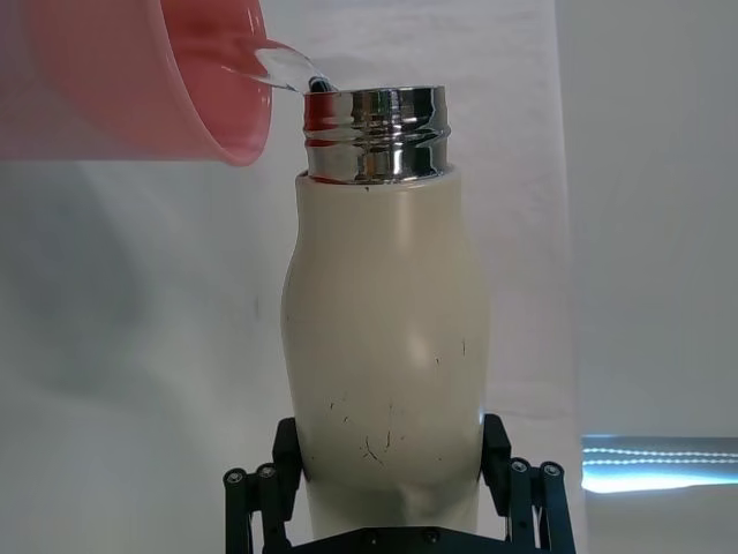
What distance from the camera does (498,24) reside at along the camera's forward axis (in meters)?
0.57

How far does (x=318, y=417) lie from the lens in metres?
0.14

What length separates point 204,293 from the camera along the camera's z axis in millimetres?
270

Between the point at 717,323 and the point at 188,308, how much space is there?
0.76 meters

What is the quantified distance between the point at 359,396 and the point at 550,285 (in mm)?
465

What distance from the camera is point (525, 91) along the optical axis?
562 millimetres

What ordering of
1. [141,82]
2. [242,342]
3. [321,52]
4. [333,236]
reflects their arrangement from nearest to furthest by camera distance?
[141,82] → [333,236] → [242,342] → [321,52]

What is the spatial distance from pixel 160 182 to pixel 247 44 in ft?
0.36

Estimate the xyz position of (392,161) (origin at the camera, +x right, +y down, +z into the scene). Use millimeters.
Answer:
(5, -30, 111)

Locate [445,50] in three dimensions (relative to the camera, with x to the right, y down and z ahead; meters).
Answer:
(0.093, -0.298, 0.575)

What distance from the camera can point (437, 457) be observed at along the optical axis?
141 millimetres

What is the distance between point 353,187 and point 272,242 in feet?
0.97

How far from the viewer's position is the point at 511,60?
566mm

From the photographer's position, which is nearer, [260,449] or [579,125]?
[260,449]

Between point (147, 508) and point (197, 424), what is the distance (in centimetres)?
5.5

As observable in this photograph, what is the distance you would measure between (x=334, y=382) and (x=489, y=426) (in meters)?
0.07

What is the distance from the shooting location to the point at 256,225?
0.36 m

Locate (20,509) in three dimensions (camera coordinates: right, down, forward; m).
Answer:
(-0.112, 0.072, 0.144)

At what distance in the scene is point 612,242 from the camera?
0.69 meters

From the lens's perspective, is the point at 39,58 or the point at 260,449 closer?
the point at 39,58

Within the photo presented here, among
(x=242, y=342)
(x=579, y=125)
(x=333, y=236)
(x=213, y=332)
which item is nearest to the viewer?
(x=333, y=236)

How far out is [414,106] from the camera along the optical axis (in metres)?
0.11

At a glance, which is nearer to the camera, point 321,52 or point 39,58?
point 39,58
